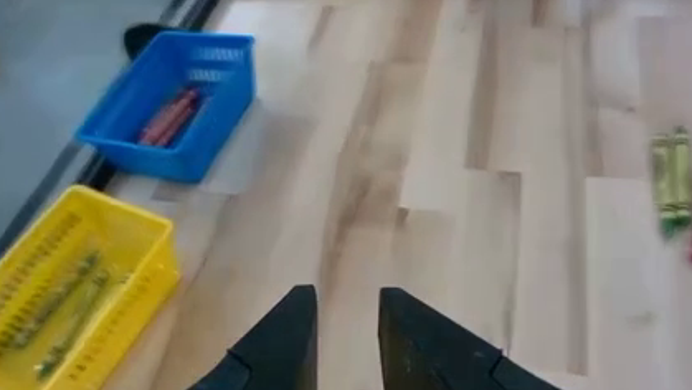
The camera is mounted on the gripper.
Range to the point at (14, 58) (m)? 2.359 m.
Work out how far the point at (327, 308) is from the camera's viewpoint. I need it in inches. I'd estimate 14.6 in.
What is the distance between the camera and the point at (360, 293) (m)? Roughly 0.376 m from the viewpoint.
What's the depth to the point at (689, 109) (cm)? Looks like 43.7 cm.
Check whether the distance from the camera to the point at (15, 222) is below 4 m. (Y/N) Y
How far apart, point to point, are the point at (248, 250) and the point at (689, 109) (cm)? About 35.8 cm, straight-line.
